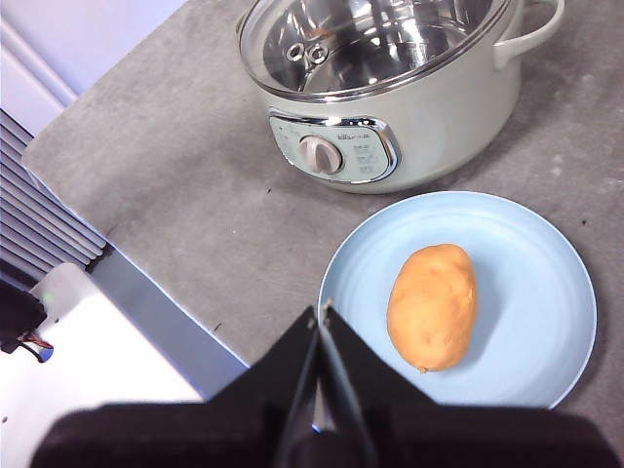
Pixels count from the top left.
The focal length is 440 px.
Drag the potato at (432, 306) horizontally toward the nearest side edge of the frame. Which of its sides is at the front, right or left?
Right
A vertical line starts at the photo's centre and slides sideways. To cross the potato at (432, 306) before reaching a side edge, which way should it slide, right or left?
Right
